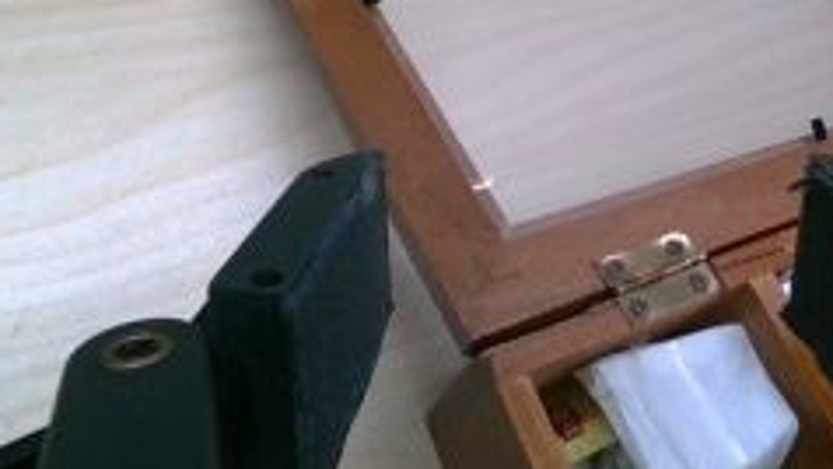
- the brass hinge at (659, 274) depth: 15.9 centimeters
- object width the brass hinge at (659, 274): 1.5 centimeters
